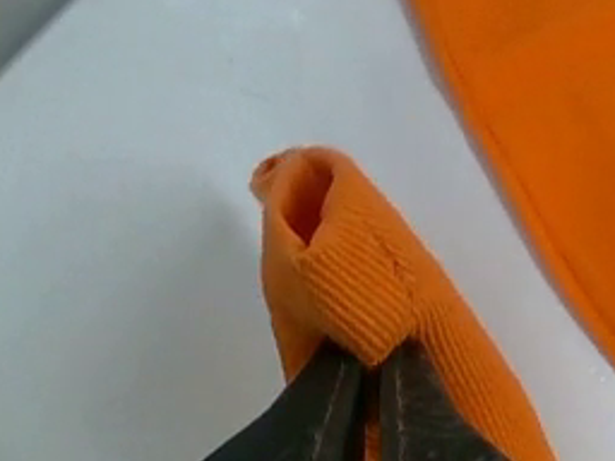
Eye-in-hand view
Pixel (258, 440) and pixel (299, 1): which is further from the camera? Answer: pixel (299, 1)
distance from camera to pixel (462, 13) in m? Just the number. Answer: 0.406
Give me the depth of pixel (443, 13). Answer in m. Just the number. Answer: 0.407
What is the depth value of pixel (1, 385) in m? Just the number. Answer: 0.404
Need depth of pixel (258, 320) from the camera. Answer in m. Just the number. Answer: 0.394
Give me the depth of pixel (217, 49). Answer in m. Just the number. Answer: 0.420
